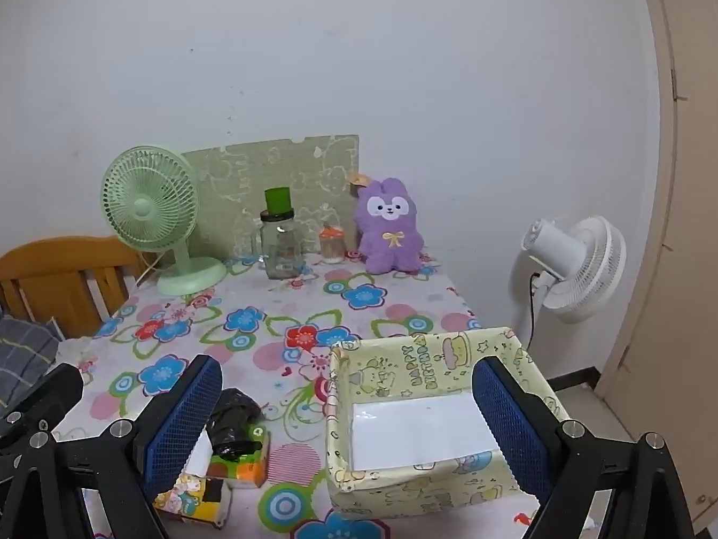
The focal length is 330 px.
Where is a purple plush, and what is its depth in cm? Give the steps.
Location: (385, 214)
Opposite edges: (360, 230), (415, 223)
Size in the image = √((415 − 360)² + (230 − 223)²) = 55 px
Physical size ≈ 12.0 cm
Distance from the camera = focal length × physical size / size in the image = 330 × 12.0 / 55 = 72.0 cm
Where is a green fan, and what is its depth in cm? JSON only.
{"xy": [151, 201], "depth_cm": 51.5}
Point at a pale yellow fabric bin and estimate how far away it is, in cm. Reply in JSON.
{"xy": [415, 366], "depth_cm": 33.0}
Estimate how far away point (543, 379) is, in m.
0.245
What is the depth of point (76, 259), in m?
0.736
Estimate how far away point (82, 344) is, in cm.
59.5
